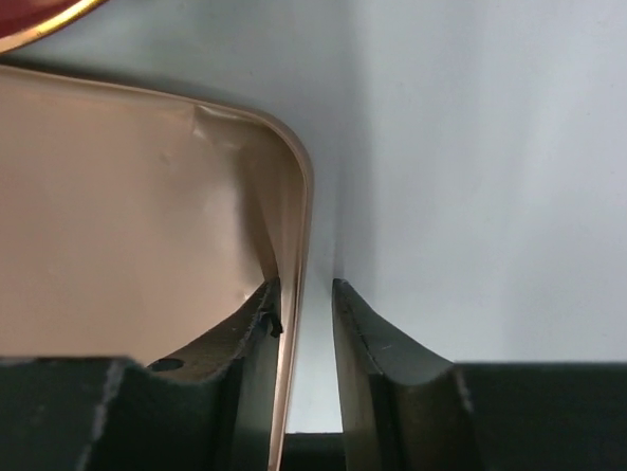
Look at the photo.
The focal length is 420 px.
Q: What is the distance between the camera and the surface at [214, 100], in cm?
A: I'd estimate 12.7 centimeters.
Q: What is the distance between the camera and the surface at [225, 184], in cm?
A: I'd estimate 13.8 centimeters.
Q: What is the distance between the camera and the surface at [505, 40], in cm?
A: I'd estimate 11.2 centimeters.
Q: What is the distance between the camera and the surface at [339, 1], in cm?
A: I'd estimate 11.3 centimeters.
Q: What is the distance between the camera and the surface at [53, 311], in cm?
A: I'd estimate 17.1 centimeters.
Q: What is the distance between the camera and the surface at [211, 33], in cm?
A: I'd estimate 12.0 centimeters.
